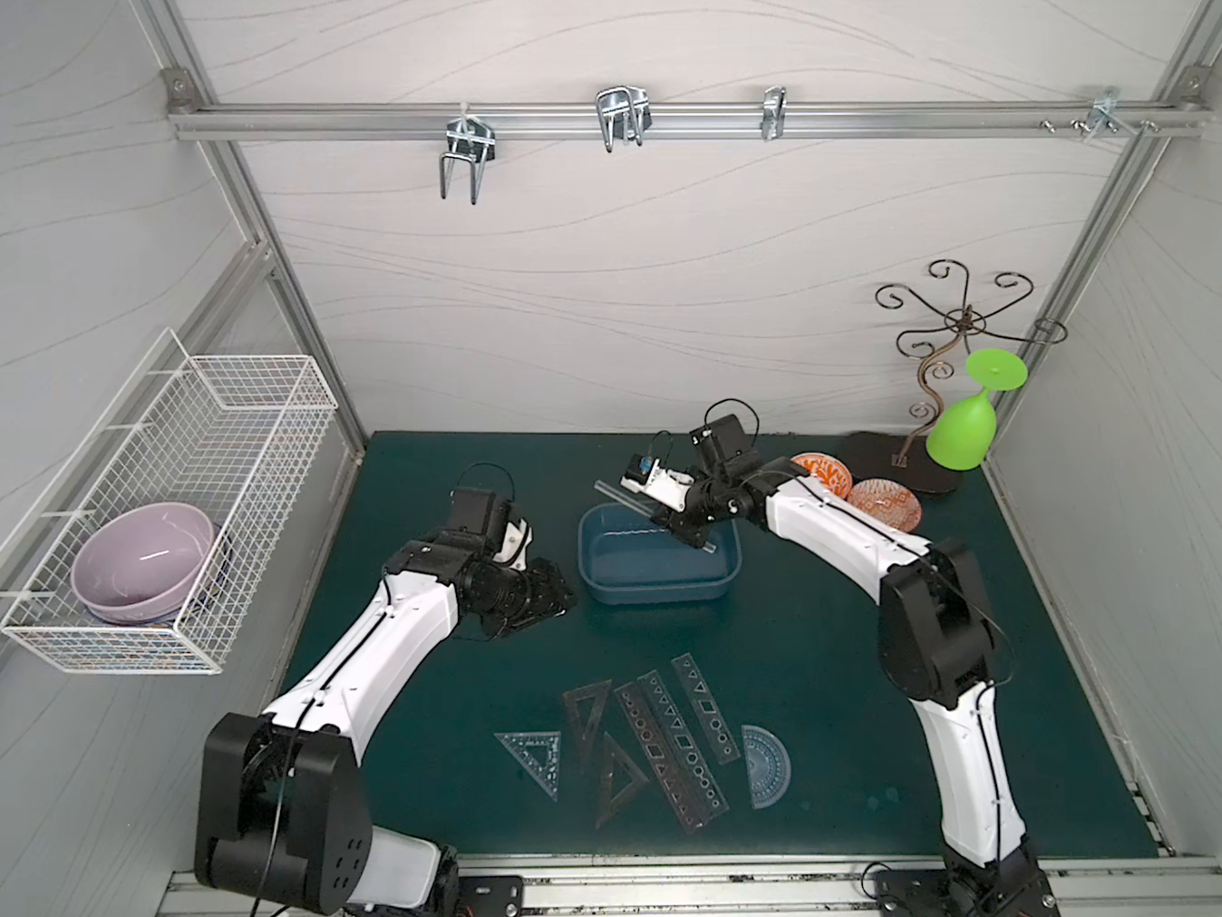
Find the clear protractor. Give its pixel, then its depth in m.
(768, 769), 0.859 m
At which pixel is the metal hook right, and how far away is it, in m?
(1104, 112), 0.775 m
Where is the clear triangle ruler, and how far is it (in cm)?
(539, 750), 87.2 cm
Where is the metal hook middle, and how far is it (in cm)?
(624, 108), 77.6 cm
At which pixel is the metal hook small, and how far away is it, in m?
(772, 127), 0.792 m
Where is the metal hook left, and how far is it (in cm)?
(472, 141), 79.4 cm
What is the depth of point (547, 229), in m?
0.960
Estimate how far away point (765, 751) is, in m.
0.871
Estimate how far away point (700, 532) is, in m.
0.899
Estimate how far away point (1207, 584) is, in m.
0.794
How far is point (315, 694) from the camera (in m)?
0.466
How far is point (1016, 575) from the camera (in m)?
1.061
